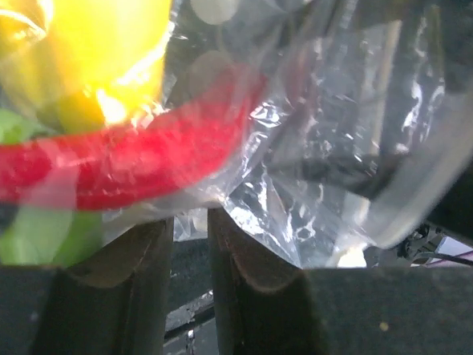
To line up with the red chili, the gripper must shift left.
